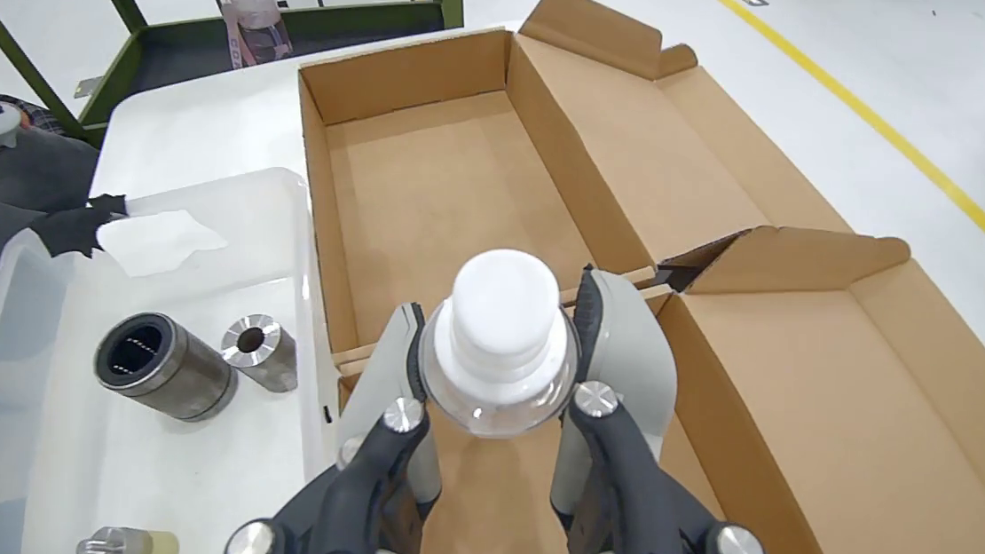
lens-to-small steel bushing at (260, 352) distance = 0.266 m
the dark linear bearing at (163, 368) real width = 0.053 m
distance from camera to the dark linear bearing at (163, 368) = 0.241 m
